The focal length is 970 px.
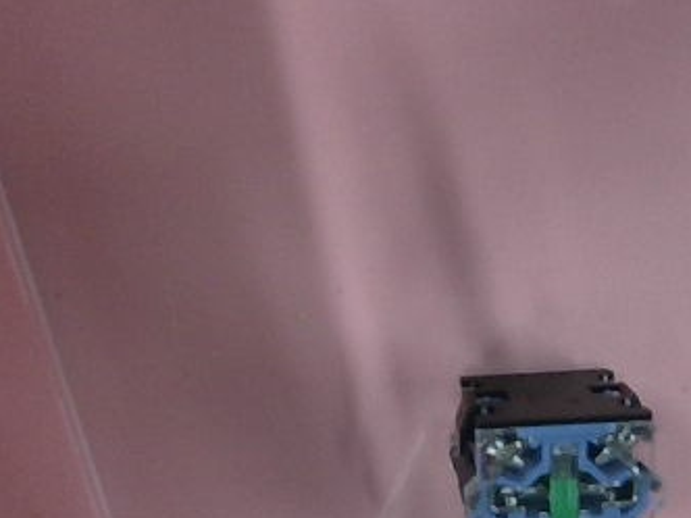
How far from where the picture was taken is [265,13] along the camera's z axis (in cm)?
18.1

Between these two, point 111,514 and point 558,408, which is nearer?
point 558,408

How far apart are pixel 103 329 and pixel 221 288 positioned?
25 mm

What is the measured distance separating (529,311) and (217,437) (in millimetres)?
69

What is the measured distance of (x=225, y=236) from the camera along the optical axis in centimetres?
19.0

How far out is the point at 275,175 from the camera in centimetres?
18.8

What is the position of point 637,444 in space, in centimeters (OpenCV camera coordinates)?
(5.5, 3.5, 17.7)

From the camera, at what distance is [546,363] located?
196 mm

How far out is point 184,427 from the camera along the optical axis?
7.80 inches

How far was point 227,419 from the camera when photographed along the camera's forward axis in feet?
0.650

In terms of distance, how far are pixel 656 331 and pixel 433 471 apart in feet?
0.178

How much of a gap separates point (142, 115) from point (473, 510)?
97mm

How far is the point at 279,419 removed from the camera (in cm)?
19.8

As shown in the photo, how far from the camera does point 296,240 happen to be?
0.190m

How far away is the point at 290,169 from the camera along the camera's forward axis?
0.187m

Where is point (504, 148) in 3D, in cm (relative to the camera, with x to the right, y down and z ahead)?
(3.1, -2.1, 18.7)

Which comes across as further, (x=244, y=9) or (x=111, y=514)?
(x=111, y=514)

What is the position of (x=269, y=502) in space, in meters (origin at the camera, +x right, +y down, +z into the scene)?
(-0.016, 0.051, 0.202)
